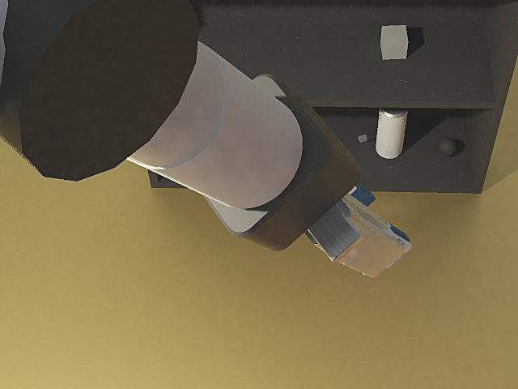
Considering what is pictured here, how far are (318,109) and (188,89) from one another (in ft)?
5.490

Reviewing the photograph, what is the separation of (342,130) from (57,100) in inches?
67.69

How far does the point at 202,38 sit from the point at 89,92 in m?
1.530

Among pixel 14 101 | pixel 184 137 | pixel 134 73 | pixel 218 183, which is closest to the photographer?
pixel 14 101

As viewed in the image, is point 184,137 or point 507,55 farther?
point 507,55

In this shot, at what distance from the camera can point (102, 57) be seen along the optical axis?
251 mm

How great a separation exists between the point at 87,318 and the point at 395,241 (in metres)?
1.338

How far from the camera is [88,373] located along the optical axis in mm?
1671

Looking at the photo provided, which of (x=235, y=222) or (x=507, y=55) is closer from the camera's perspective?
(x=235, y=222)

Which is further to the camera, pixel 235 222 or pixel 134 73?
pixel 235 222

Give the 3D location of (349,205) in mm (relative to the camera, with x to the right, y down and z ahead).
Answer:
(41, 5, 430)

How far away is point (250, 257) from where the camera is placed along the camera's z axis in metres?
1.798

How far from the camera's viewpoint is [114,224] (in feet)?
6.080

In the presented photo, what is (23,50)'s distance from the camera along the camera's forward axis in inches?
9.27

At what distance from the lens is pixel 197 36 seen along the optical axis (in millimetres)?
276

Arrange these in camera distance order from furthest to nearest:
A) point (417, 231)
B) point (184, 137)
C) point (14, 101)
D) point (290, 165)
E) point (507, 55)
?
point (417, 231) > point (507, 55) > point (290, 165) > point (184, 137) > point (14, 101)

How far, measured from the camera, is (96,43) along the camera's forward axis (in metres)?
0.246

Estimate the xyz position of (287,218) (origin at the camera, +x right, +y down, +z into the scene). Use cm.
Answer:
(1.2, 1.0, 40.0)

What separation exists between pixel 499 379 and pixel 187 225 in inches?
25.37

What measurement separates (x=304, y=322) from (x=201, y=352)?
0.193 meters

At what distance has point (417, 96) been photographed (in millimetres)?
1660

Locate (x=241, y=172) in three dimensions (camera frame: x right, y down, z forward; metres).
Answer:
(-0.006, -0.008, 0.355)

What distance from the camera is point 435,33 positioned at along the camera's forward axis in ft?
5.734
